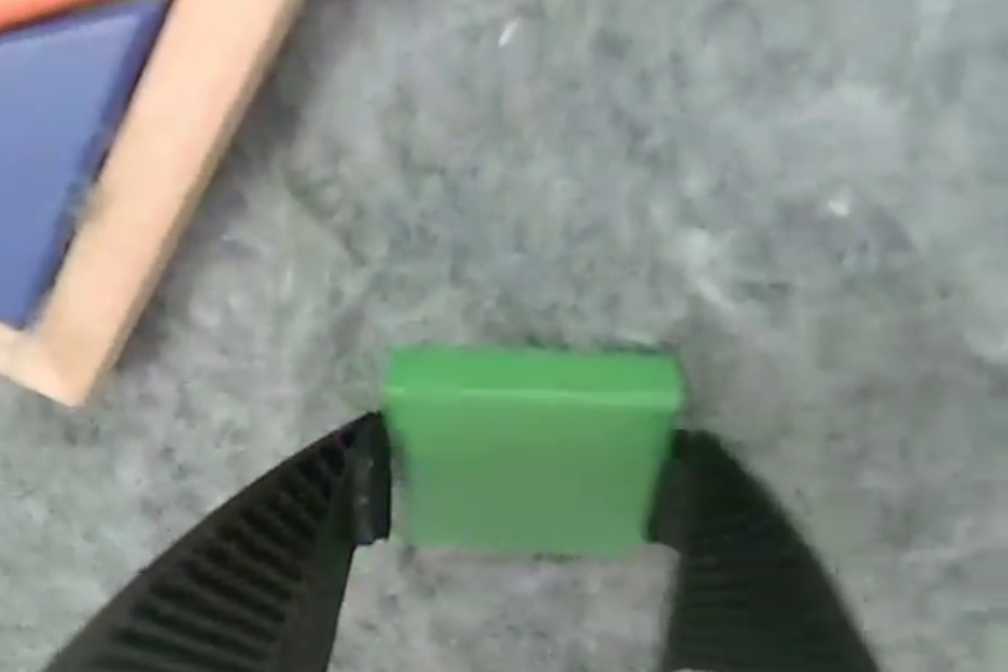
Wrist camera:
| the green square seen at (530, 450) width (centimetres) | 4 |
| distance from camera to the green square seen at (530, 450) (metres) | 0.12 |
